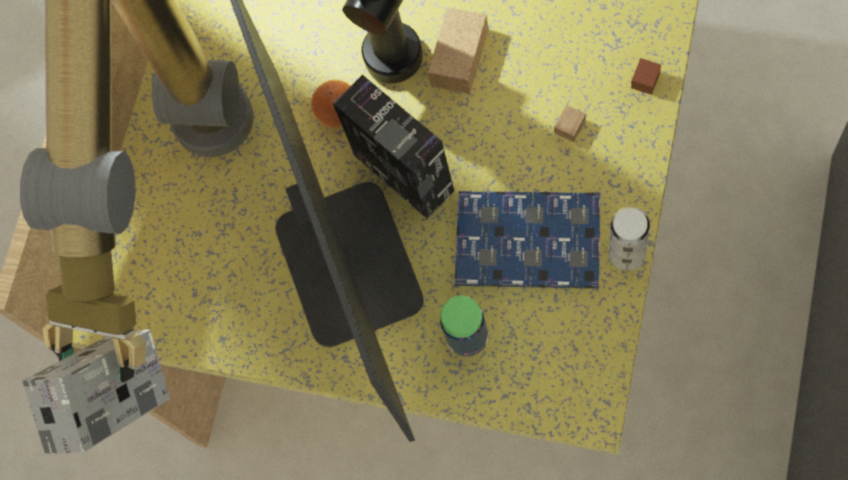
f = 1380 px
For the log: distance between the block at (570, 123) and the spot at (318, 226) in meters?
0.59 meters.
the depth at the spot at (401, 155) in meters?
1.86 meters.
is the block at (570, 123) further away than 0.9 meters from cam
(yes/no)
Yes.
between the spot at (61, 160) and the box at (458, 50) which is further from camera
The box at (458, 50).
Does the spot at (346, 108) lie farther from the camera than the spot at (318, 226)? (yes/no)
Yes.
